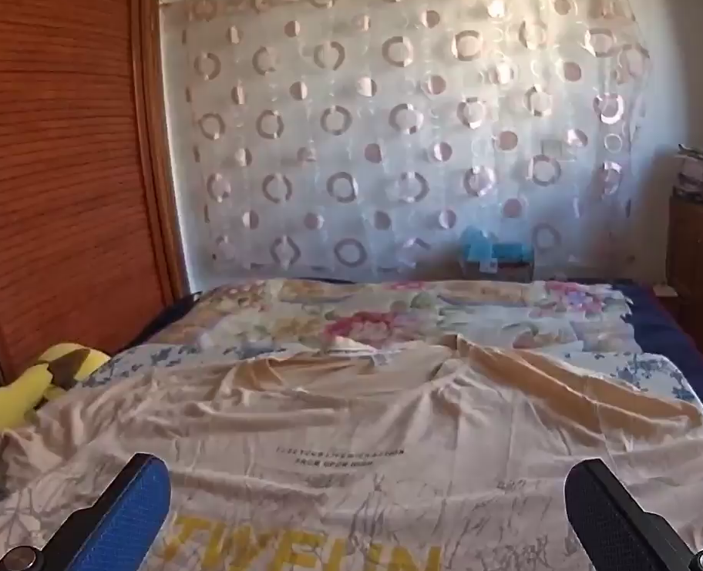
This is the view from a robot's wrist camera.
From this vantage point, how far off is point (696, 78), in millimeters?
roughly 1667 mm
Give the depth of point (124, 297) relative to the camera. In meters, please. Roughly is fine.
roughly 1.24 m
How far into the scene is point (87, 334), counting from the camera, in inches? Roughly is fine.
roughly 42 in
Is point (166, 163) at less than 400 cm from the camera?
yes
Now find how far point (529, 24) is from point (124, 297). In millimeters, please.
roughly 1932 mm
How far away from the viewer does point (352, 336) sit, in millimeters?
roughly 1248 mm
